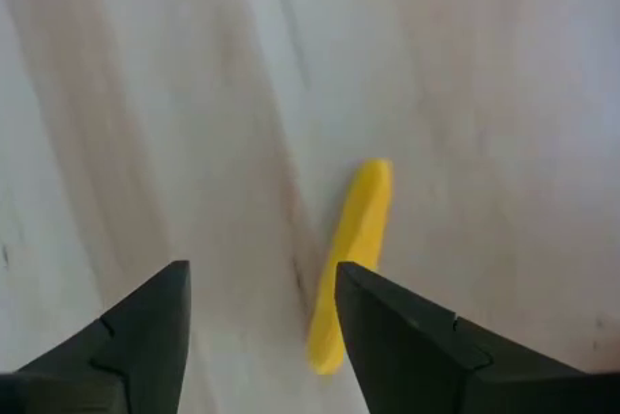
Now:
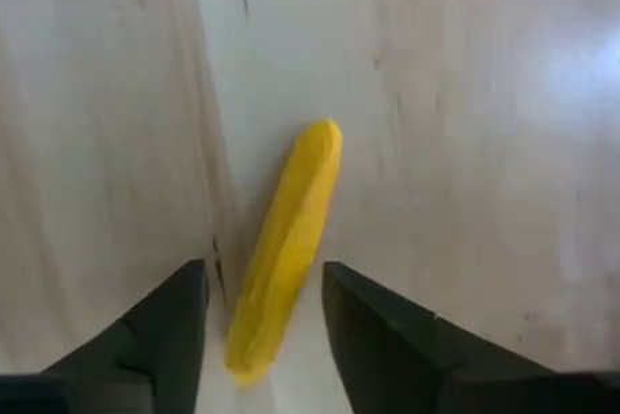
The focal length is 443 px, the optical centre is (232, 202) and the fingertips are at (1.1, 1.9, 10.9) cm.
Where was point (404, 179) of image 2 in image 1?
[456, 202]
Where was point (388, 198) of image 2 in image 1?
[444, 219]
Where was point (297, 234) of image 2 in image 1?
[357, 250]
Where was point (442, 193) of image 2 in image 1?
[495, 211]
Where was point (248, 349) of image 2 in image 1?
[324, 344]
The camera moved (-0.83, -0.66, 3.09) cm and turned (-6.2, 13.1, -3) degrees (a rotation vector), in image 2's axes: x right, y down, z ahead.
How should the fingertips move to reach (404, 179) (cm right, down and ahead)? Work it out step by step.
Match in image 1: (456, 202)
Lens distortion: small
Corrected for the turn = (456, 202) rotated by (6.2, -13.1, 3) degrees = (342, 164)
Disparity in x = 342 − 404 = -62 px
Pixels from centre = 342 − 232 = 110 px
Depth = (focal length × move right − pixels from centre × move ahead) ÷ disparity = (443 × (-0.83) − 110 × 3.09) ÷ (-62) = (-367.69 − 339.9) ÷ (-62) = -707.59 ÷ (-62) = 11.4 cm
Right of the camera = (x − centre x) × depth ÷ focal length = (404 − 232) × 11.4 ÷ 443 = 4.4 cm
Down from the camera = (y − centre y) × depth ÷ focal length = (179 − 202) × 11.4 ÷ 443 = -0.6 cm
From the fingertips = (right, down, depth) − fingertips = (4.4, -0.6, 11.4) − (1.1, 1.9, 10.9) = (3.3, -2.5, 0.5) cm
Would closing now pinch that exact spot? no
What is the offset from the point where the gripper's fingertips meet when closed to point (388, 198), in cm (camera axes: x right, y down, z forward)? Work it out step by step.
Match in image 1: (444, 219)
Lens distortion: small
Corrected for the turn = (444, 219) rotated by (6.2, -13.1, 3) degrees = (330, 179)
Disparity in x = 330 − 388 = -58 px
Pixels from centre = 330 − 232 = 98 px
Depth = (focal length × move right − pixels from centre × move ahead) ÷ disparity = (443 × (-0.83) − 98 × 3.09) ÷ (-58) = (-367.69 − 302.82) ÷ (-58) = -670.51 ÷ (-58) = 11.6 cm
Right of the camera = (x − centre x) × depth ÷ focal length = (388 − 232) × 11.6 ÷ 443 = 4.1 cm
Down from the camera = (y − centre y) × depth ÷ focal length = (198 − 202) × 11.6 ÷ 443 = -0.1 cm
From the fingertips = (right, down, depth) − fingertips = (4.1, -0.1, 11.6) − (1.1, 1.9, 10.9) = (3.0, -2.0, 0.7) cm
Would closing now pinch that exact spot? maybe
